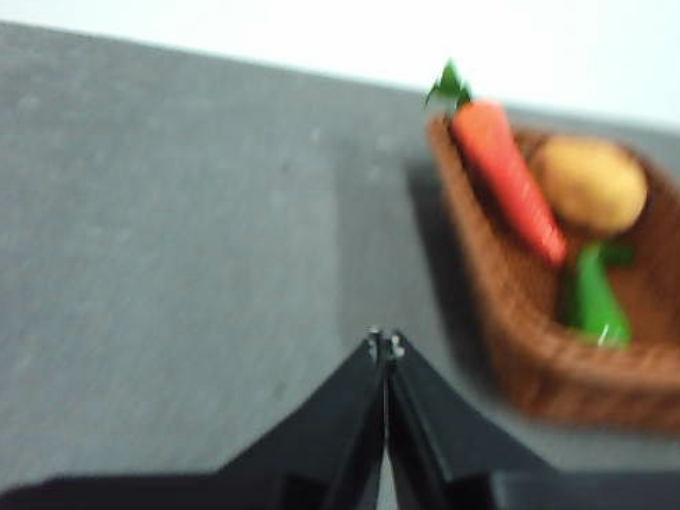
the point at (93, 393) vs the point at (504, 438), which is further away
point at (93, 393)

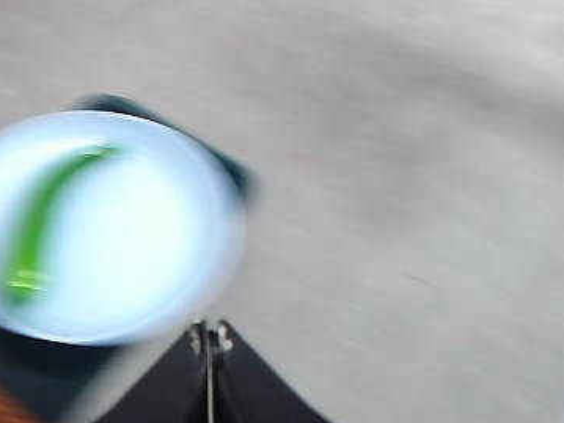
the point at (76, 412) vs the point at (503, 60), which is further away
point at (503, 60)

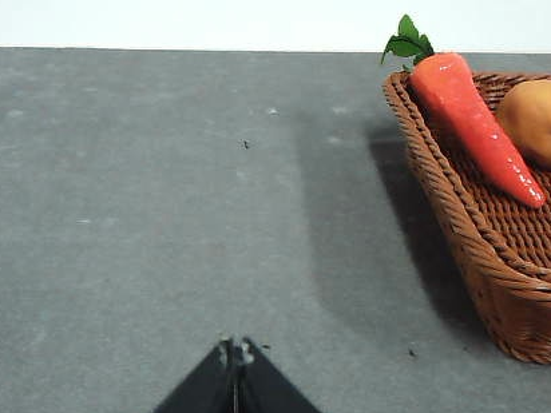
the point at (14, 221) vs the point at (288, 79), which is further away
point at (288, 79)

